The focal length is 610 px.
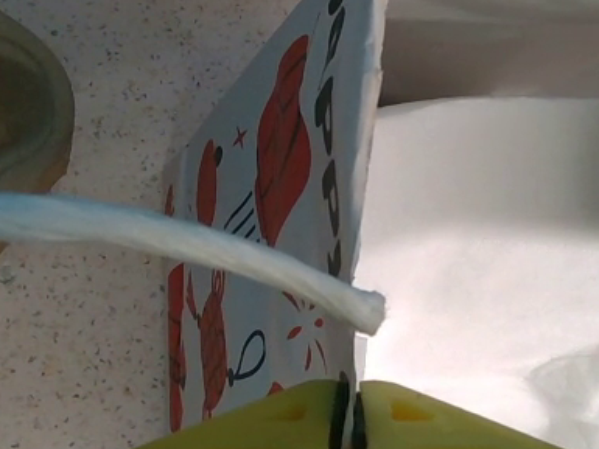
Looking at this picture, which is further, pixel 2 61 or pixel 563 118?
pixel 2 61

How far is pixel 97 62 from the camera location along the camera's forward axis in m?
0.32

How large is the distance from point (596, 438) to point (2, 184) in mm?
214

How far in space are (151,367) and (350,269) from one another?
0.843 feet

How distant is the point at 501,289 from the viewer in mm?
152

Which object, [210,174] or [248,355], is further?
[210,174]

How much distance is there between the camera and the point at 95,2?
0.33 metres

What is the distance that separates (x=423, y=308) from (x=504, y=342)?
0.090 ft

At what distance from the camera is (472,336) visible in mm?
158

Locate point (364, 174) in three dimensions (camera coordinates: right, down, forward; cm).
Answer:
(0.9, -0.7, 8.0)

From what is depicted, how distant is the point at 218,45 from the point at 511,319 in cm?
25.3

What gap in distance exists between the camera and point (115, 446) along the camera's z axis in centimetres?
30.1

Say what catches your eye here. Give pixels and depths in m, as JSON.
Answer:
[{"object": "paper bag", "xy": [310, 128], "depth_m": 0.105}]

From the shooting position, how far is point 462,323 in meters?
0.15

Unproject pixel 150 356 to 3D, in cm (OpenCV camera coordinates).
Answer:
(-7.4, 6.6, 31.3)

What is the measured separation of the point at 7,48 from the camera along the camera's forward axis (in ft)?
0.75

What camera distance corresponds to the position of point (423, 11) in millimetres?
149
